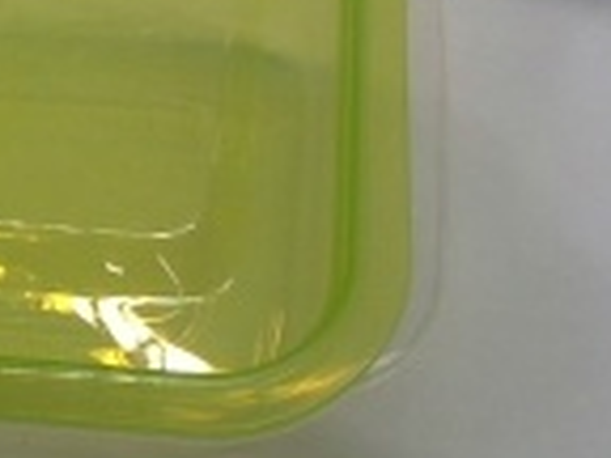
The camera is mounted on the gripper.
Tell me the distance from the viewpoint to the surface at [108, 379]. The camera is 11.7 cm from the surface at [108, 379].
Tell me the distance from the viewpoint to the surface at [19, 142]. The camera is 17.7 cm from the surface at [19, 142].
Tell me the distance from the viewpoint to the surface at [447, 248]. The camera is 16.9 cm from the surface at [447, 248].
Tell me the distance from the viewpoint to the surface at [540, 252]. The camera is 17.0 cm from the surface at [540, 252].
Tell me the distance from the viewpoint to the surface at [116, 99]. The camera is 18.2 cm from the surface at [116, 99].
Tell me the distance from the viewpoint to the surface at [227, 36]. The camera is 19.0 cm from the surface at [227, 36].
